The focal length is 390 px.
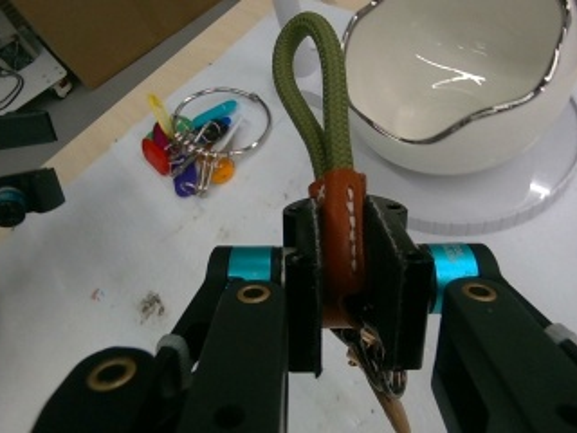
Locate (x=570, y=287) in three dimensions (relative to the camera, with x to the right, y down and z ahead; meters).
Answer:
(0.161, 0.041, 0.216)

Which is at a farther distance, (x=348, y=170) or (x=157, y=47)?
(x=157, y=47)

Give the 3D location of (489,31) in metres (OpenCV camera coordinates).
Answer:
(0.130, -0.120, 0.248)

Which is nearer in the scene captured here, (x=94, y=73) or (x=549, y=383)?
(x=549, y=383)

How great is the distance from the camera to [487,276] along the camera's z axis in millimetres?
77

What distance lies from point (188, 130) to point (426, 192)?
213 mm

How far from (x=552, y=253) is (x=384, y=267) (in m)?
0.202

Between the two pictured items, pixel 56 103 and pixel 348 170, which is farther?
pixel 56 103

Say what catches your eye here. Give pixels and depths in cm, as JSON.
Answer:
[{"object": "bowl", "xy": [460, 82], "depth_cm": 27.2}, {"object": "brown leather strap", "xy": [339, 224], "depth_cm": 9.5}]

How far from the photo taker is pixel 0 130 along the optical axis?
0.281m

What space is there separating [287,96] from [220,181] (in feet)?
0.673

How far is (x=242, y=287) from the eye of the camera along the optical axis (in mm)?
71

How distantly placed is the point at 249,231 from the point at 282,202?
0.033 meters

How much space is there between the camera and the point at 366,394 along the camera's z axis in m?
0.217

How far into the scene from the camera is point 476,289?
0.069 meters

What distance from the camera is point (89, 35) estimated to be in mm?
1556

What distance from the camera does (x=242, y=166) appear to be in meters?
0.331

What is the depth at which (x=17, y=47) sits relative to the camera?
171.8cm
